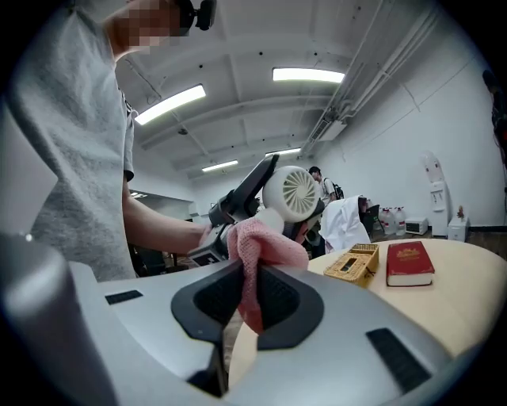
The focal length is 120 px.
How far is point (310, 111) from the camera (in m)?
2.703
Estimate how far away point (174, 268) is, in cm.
162.4
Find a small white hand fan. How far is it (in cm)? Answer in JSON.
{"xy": [295, 193], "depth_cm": 13.4}
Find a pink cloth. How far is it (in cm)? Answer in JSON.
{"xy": [261, 251], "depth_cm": 9.9}
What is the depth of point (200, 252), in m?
0.131
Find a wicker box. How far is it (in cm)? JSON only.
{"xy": [356, 264], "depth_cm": 31.7}
